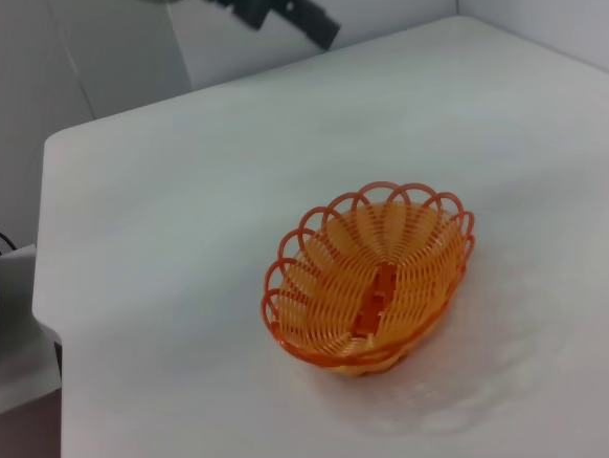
(1) Estimate depth: the surface at (591, 117). Report lengths in centimeters. A rough figure will do. Don't use digits.
Solution: sixty centimetres
(2) Camera distance of the basket located at (380, 284)? Report lengths in centimeters. A rough figure will do. Don't use digits.
Solution: forty-five centimetres
(3) From this vantage point, how far off is the surface at (608, 277)? Report lengths in centimeters. A rough figure will do. Don't use digits.
Solution: forty-one centimetres
(4) I need to know which is nearer the camera, the surface at (537, 395) or the surface at (7, 442).
Solution: the surface at (537, 395)
(5) Quick one: depth of the surface at (585, 431)? Report lengths in centimeters. A rough figure will do. Don't use digits.
Solution: thirty-two centimetres
(6) How far from the basket located at (380, 284) is the surface at (537, 395)? Report lengths in centimeters. A rough figure will do. Don't use digits.
Solution: fourteen centimetres
(7) Is it the surface at (227, 147) or the surface at (98, 256) that's closer to the camera?
Solution: the surface at (98, 256)
